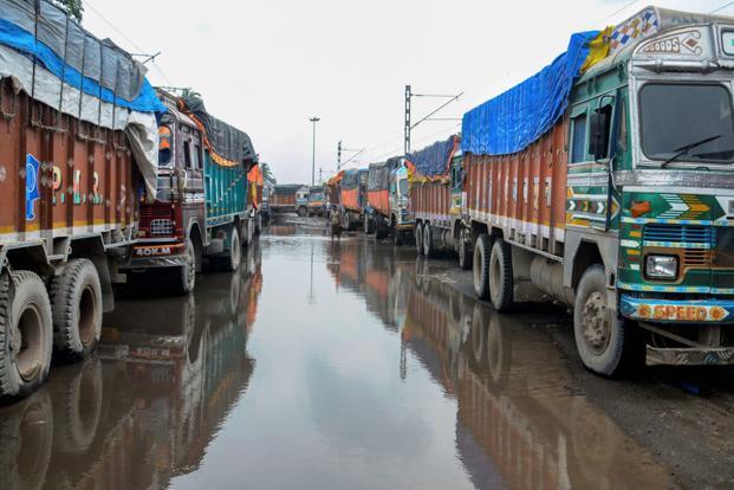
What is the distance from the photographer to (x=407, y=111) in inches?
1532

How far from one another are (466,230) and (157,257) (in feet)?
21.9

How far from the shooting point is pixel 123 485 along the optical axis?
4.45 meters

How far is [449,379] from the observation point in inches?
288

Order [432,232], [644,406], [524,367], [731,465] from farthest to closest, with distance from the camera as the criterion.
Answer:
[432,232]
[524,367]
[644,406]
[731,465]

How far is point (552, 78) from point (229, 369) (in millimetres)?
5097

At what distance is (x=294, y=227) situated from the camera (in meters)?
42.7

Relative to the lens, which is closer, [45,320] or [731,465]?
[731,465]

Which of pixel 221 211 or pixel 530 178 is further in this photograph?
pixel 221 211

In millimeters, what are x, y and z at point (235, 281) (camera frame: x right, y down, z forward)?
(-2744, 754, 15062)

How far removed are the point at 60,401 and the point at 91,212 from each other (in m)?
2.50

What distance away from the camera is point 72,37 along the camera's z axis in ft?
23.1

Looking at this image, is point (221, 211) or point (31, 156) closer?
point (31, 156)

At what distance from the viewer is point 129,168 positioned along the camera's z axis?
9.44 meters

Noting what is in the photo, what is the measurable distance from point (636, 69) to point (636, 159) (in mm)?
815

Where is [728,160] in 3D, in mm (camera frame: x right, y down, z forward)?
(3095, -723, 6164)

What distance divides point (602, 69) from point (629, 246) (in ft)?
6.28

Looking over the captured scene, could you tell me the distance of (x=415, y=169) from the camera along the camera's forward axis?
23.9 metres

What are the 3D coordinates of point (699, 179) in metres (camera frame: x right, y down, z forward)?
(2.82, -0.56, 6.11)

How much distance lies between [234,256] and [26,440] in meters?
12.0

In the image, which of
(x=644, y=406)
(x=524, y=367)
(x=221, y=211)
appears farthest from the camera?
(x=221, y=211)

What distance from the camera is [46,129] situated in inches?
260

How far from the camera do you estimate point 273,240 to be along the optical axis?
96.3 feet
